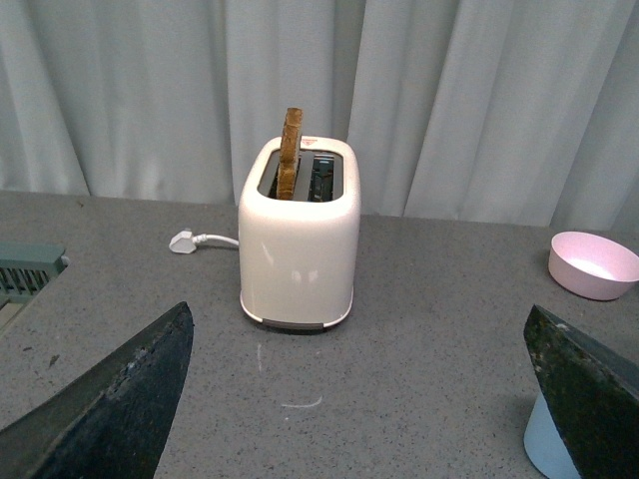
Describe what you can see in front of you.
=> A white toaster with a brown slice sticking out of it stands on a dark grey speckled surface, with a white plug beside it and a pale grey curtain behind. A pink bowl-like item and a light blue rounded object are on the right, and part of a grey-green object shows at the left edge. Your two dark gripper fingers reach in from the lower corners.
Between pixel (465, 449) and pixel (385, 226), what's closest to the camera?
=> pixel (465, 449)
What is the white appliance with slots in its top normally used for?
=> It is a toaster, used for browning slices of bread.
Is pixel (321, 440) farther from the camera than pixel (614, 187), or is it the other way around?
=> pixel (614, 187)
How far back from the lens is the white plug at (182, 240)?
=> 57.6 cm
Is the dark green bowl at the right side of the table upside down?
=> The bowl-like item at the right is pink, not dark green.
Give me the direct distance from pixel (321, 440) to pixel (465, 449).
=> 13.0 cm
